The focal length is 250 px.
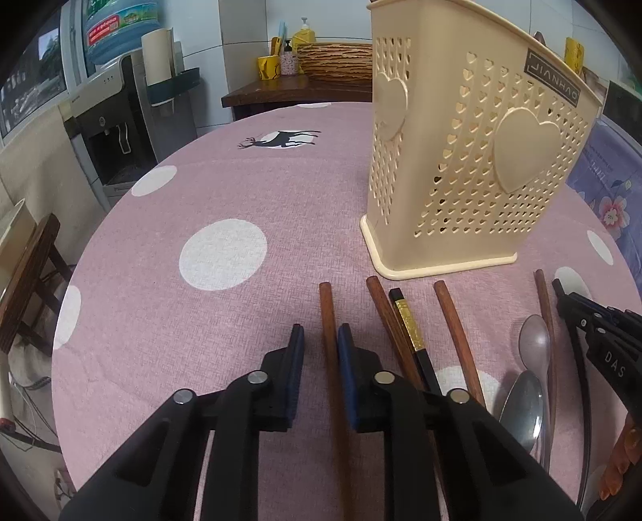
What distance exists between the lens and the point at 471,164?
8.8cm

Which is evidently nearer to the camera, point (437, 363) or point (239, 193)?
point (437, 363)

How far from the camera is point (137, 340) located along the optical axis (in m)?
0.124

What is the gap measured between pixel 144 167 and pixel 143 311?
0.691 meters

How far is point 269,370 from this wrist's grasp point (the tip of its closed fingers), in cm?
5.0

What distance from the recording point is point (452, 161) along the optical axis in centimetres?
8.7

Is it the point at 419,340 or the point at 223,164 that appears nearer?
the point at 419,340

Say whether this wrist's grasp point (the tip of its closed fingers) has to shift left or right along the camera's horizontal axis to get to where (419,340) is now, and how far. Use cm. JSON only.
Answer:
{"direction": "right", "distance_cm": 5.3}

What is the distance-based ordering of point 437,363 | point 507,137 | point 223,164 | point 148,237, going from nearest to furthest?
1. point 507,137
2. point 437,363
3. point 148,237
4. point 223,164

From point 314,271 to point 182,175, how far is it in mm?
220

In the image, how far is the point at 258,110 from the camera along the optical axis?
62.1 cm

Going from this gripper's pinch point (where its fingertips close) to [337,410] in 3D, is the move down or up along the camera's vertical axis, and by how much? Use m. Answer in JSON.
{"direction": "down", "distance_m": 0.034}

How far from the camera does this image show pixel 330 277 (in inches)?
6.12

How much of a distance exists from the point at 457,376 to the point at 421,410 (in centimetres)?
7.2

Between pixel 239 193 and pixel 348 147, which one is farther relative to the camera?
pixel 348 147

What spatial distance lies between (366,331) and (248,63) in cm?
98.8

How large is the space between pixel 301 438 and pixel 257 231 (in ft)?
0.472

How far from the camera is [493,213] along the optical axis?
0.377ft

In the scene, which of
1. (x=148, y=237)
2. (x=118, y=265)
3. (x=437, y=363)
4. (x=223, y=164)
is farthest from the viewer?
(x=223, y=164)

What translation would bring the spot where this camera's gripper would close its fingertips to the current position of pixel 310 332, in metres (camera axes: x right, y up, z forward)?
(-0.006, 0.000, 0.002)

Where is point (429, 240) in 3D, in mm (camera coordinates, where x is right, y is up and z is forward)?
(62, 16, 130)

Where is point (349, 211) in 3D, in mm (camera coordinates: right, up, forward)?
(22, 46, 195)

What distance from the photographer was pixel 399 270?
0.151 meters

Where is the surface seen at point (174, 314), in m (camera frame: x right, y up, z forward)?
(-0.095, -0.029, 0.138)

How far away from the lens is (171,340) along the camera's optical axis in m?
0.126

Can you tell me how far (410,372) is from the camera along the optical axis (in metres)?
0.112

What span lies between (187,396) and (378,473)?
9.1 centimetres
